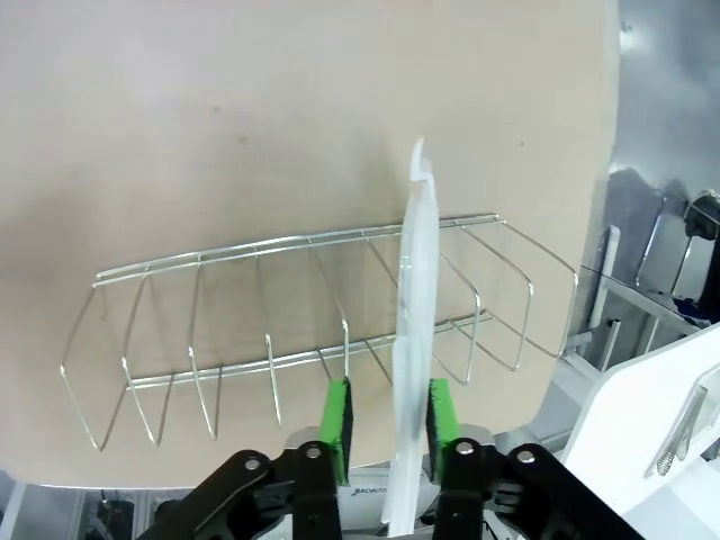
Q1. Which of the surface at (201, 28) and the surface at (678, 106) is the camera farther from?
A1. the surface at (678, 106)

Q2. Does the camera see the surface at (619, 126) at a greater distance than the surface at (208, 245)? (Y/N)
A2. Y

Q3. please estimate depth for the surface at (617, 462)
A3. 59.7 cm

